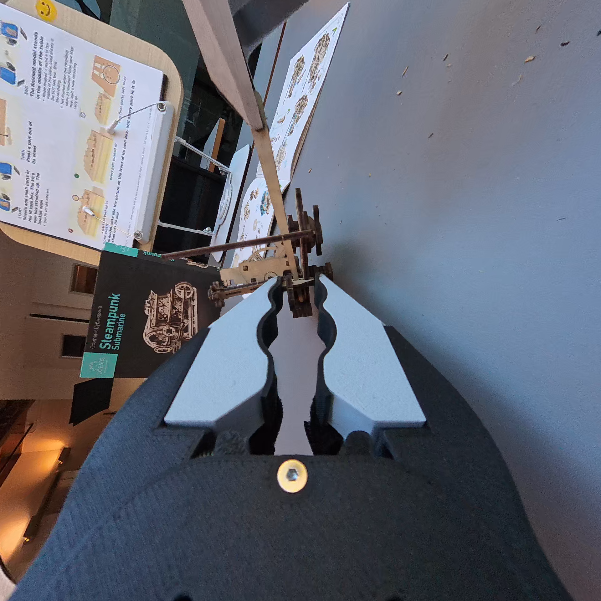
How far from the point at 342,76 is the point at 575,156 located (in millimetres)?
203

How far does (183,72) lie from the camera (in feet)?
11.617

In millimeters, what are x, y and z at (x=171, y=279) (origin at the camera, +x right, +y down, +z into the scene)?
(-195, -32, 380)

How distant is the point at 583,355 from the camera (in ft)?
0.229

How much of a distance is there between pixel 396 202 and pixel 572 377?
0.339 ft

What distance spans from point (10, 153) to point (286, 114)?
41.8 centimetres

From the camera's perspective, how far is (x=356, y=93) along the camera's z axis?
0.190 m

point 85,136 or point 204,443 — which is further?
point 85,136

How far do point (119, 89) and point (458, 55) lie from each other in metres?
0.463

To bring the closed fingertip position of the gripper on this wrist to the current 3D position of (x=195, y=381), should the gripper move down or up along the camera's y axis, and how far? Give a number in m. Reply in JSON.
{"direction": "down", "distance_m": 0.038}

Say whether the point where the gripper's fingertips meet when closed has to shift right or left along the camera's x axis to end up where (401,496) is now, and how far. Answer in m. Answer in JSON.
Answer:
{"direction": "right", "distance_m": 0.019}

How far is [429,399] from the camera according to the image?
69 mm

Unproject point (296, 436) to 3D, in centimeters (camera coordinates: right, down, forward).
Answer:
(-0.3, 9.6, 17.8)

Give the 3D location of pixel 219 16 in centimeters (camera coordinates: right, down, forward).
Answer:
(-3.0, -10.5, 9.3)

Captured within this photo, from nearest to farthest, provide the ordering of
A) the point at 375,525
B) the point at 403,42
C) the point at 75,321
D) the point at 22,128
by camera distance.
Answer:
1. the point at 375,525
2. the point at 403,42
3. the point at 22,128
4. the point at 75,321

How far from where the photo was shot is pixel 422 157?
0.128m

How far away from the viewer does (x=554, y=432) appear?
7.2 centimetres

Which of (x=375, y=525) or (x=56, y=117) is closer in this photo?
(x=375, y=525)

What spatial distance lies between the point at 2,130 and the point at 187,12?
1.616 feet

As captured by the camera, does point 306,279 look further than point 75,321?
No

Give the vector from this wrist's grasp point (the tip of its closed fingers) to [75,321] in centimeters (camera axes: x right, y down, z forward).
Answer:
(-359.2, 35.6, 386.9)

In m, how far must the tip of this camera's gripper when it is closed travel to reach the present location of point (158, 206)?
0.384

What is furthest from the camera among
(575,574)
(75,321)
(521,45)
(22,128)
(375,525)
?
(75,321)

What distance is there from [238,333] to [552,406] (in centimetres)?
9.9

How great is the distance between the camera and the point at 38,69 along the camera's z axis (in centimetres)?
35.2

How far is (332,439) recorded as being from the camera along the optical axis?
0.146 meters

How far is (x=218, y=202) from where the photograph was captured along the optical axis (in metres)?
1.344
